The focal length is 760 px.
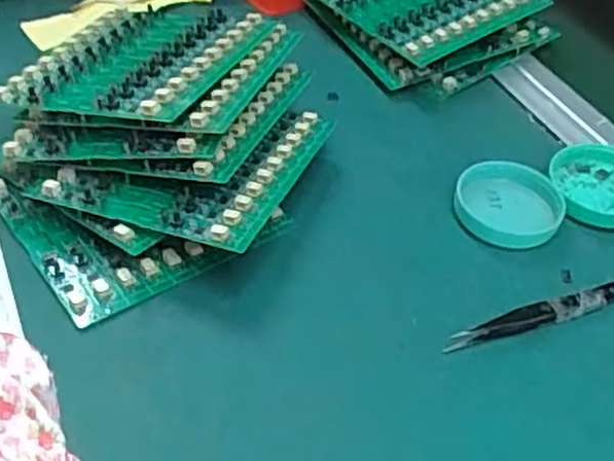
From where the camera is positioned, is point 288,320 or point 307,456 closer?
point 307,456

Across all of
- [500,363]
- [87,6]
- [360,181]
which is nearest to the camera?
[500,363]

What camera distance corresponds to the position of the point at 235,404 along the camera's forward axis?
363 millimetres

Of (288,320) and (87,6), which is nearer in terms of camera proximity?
(288,320)

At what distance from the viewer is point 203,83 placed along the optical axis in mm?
425

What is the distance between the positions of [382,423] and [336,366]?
1.42 inches

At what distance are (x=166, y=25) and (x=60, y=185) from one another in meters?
0.144

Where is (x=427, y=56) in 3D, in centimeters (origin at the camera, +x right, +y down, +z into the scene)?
(8.7, -12.6, 54.9)

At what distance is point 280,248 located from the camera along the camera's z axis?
440mm

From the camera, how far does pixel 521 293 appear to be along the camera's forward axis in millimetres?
420

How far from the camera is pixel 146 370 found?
374mm

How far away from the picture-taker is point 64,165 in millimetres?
427

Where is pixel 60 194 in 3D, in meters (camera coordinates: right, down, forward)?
(-0.137, -0.020, 0.416)

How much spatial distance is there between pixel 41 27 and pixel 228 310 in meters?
0.315

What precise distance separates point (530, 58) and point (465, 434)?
13.63 inches

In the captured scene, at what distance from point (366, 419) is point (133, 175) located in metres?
0.181

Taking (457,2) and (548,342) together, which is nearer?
(548,342)

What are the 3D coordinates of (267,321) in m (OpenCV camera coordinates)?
(-0.021, 0.048, 0.401)

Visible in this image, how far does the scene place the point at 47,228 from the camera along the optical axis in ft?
1.413

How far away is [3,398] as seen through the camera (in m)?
0.270

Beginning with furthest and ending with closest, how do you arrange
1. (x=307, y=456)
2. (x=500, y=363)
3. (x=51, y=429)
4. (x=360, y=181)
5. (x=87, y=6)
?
(x=87, y=6)
(x=360, y=181)
(x=500, y=363)
(x=307, y=456)
(x=51, y=429)

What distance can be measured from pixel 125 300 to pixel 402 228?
0.560 ft

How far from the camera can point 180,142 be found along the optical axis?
403mm
